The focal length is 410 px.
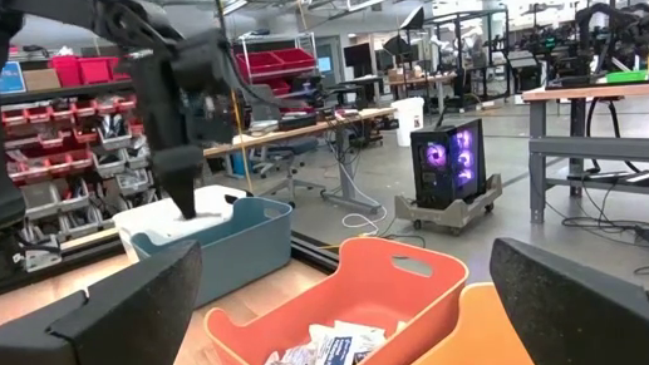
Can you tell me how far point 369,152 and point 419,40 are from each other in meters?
1.569

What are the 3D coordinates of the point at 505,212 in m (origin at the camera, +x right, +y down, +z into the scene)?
(1.119, 0.188, 2.569)

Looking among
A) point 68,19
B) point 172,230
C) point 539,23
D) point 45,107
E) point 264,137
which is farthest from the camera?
point 539,23

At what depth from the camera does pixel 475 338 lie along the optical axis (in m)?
0.320

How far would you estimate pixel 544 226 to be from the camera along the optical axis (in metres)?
2.322

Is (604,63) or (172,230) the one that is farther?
(604,63)

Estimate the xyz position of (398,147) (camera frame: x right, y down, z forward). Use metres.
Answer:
(0.826, -0.394, 4.621)

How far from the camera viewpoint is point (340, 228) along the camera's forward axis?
8.891ft

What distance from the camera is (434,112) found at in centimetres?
499.9

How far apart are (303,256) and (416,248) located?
21.0cm

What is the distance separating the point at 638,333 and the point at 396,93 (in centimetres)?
515.9

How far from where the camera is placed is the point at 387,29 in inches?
201.42

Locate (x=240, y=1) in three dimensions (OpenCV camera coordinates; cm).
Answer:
(-96.7, -207.0, 460.6)

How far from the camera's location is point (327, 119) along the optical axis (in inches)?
117.79

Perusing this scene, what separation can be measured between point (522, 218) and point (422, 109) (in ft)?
7.673

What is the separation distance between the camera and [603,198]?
8.367ft

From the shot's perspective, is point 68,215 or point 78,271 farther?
point 68,215

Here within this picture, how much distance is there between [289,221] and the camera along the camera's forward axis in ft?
1.825

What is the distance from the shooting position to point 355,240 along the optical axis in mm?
427

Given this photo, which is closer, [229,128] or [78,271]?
[229,128]

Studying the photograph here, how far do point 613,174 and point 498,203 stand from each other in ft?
2.093

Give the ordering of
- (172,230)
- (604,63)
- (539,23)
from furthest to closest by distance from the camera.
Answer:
(539,23)
(604,63)
(172,230)

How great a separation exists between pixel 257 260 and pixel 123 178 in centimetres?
163.4
